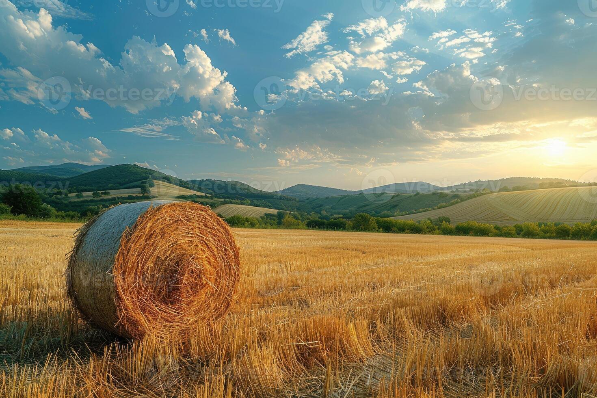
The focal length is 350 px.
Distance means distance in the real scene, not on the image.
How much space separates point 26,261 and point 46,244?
18.7ft

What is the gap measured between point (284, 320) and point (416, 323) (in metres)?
1.77

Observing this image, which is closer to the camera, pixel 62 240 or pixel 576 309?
pixel 576 309

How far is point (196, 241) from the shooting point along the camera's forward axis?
16.9 ft

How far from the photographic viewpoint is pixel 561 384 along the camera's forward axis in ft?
10.2

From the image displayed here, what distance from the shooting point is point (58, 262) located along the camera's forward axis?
985cm

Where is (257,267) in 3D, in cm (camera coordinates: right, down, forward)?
(-120, 199, 1027)

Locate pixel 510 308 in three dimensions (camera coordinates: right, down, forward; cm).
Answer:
(318, 164, 529)

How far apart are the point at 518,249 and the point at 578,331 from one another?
1763 centimetres

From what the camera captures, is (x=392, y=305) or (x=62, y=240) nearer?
(x=392, y=305)

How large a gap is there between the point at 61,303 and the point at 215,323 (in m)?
2.74

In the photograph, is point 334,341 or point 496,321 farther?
point 496,321

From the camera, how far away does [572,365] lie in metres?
3.11

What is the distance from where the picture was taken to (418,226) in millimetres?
53469

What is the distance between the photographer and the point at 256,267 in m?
10.2

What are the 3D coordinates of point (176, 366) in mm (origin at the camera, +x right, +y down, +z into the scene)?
(-1252, 1709, 3607)

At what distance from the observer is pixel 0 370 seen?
347 cm

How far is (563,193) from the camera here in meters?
75.7

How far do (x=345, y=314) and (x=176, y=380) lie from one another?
2.24 m

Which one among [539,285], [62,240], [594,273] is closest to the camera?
[539,285]

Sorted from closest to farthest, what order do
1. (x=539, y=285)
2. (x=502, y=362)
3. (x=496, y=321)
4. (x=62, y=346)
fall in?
1. (x=502, y=362)
2. (x=62, y=346)
3. (x=496, y=321)
4. (x=539, y=285)

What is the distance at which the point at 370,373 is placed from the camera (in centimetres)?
322

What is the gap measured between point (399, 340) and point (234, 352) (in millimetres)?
2024
